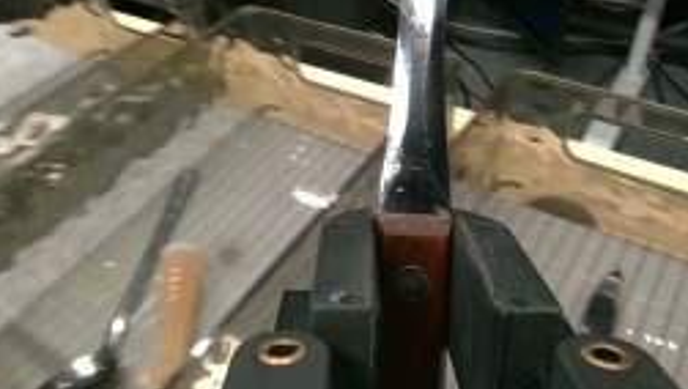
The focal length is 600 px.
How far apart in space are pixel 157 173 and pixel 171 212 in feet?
0.09

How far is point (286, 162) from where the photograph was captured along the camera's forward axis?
1.255ft

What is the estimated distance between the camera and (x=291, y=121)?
0.41m

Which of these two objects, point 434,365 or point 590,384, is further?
point 434,365

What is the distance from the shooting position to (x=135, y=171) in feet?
1.16

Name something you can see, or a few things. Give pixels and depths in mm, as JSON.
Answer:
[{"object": "spoon", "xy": [108, 352], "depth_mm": 286}]

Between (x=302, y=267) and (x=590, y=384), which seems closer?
(x=590, y=384)

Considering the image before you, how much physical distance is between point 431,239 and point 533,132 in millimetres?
250

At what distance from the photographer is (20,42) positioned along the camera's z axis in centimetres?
45.8

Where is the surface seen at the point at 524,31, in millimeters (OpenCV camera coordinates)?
(482, -434, 1595)

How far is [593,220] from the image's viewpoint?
0.33 m

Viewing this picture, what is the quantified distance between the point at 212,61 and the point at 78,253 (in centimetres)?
14.1

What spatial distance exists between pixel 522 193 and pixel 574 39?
4.818 feet

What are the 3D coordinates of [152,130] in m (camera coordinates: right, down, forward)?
(-0.112, -0.038, 0.351)

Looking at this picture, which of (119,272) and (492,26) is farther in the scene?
(492,26)

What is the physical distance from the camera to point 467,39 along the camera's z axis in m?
1.73

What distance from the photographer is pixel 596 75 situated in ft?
5.08

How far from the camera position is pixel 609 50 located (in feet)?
5.33
